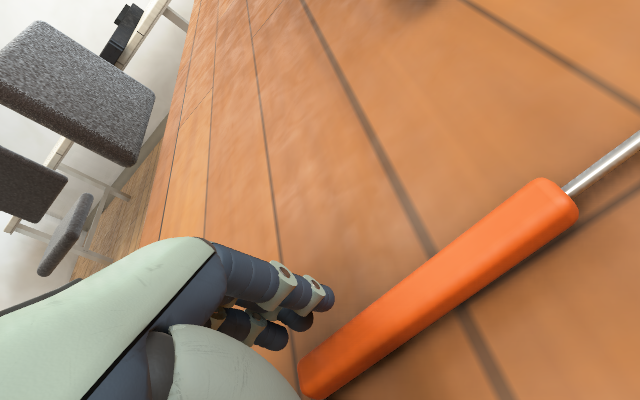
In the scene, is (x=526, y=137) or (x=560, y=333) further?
(x=526, y=137)

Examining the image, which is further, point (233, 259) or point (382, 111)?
point (382, 111)

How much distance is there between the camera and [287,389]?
83mm

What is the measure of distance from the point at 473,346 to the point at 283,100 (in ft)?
0.946

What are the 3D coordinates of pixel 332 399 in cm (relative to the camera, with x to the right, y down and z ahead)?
(0.5, 8.6, 17.9)

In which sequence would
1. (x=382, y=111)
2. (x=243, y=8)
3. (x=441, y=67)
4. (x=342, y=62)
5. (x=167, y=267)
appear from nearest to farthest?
(x=167, y=267)
(x=441, y=67)
(x=382, y=111)
(x=342, y=62)
(x=243, y=8)

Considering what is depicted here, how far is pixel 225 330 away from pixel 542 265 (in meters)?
0.119

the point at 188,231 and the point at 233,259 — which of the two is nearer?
the point at 233,259

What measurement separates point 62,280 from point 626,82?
17.848 ft

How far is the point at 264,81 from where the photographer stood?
17.47 inches

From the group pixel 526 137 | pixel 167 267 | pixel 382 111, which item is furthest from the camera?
pixel 382 111

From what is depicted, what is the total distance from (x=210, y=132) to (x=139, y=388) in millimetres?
464

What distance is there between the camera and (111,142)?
1158 millimetres

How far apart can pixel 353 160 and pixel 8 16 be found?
465.2 cm

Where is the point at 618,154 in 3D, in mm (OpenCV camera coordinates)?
(94, -14, 130)

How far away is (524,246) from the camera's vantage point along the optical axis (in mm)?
138

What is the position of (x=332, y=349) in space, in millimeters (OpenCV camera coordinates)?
(5, 62, 171)

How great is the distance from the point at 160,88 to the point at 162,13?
77.94 inches

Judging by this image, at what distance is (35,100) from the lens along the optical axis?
3.454 feet

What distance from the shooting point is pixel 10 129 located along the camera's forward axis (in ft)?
14.024

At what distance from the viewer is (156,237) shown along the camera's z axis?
46.4 cm

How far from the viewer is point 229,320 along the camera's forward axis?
0.164 m

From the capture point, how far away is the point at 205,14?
1.003 meters
